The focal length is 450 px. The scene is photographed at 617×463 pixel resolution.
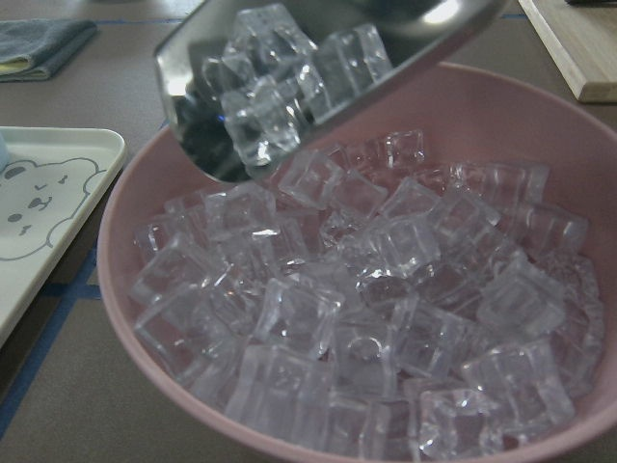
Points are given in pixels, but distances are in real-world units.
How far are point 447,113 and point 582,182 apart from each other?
7.5 cm

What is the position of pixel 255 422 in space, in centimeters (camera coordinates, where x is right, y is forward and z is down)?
(-1.7, 14.1, 6.0)

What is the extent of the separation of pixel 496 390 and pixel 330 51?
0.390ft

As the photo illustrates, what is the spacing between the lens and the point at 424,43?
13.2cm

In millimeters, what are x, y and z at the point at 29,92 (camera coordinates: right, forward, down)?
(-275, 439, -139)

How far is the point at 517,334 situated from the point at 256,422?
9.2 centimetres

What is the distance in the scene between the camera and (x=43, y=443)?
0.672 feet

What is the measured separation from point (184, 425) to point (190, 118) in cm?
13.9

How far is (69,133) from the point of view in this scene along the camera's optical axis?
36.5cm

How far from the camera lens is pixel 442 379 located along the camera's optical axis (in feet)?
0.479

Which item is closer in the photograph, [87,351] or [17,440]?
[17,440]

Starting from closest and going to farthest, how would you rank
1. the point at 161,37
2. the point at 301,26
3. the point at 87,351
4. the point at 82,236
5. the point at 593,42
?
the point at 301,26, the point at 87,351, the point at 82,236, the point at 593,42, the point at 161,37

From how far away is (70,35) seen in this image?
0.497 metres

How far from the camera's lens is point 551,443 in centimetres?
10.6

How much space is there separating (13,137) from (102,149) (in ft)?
0.274

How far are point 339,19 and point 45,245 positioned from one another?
0.246 metres

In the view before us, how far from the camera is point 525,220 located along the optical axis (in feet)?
0.689

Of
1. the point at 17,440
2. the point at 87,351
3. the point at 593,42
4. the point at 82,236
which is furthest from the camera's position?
the point at 593,42

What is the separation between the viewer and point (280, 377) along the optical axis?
14.1cm

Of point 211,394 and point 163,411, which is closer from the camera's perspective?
point 211,394

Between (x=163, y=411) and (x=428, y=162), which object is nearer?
(x=163, y=411)

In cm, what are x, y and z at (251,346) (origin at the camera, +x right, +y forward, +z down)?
(-1.9, 14.7, 3.7)

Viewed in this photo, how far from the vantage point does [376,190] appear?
0.241m
